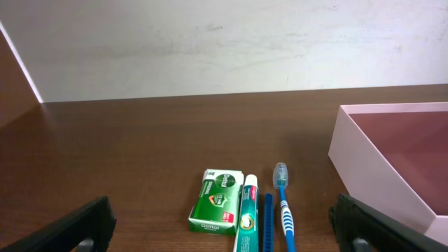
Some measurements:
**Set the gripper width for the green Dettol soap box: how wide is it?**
~5.0 centimeters

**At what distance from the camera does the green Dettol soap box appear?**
~26.7 centimeters

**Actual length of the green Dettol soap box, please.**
~8.4 centimeters

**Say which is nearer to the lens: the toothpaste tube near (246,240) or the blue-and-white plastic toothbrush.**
the toothpaste tube

